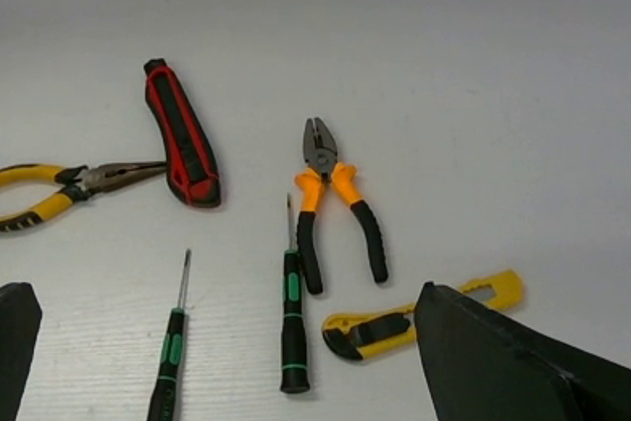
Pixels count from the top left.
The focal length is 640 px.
1. Can you see if the orange-handled pliers at x=320, y=150 is left of the fingertips?
1) No 2) Yes
1
2. How far forward, along the gripper's axis, is the orange-handled pliers at x=320, y=150 from the tips of the jaws?
1) 0.259m 2) 0.373m
1
